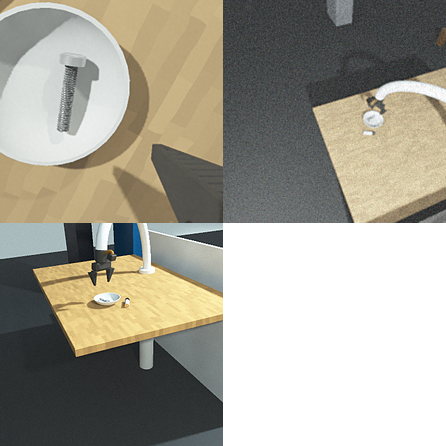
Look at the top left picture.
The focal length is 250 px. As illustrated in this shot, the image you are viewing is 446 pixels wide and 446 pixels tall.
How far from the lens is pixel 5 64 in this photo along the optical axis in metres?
0.168

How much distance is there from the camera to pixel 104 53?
0.172 meters

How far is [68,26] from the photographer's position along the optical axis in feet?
0.532

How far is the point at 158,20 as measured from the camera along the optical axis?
187 mm

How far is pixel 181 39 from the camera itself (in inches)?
7.72

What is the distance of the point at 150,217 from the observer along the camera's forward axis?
0.817 ft
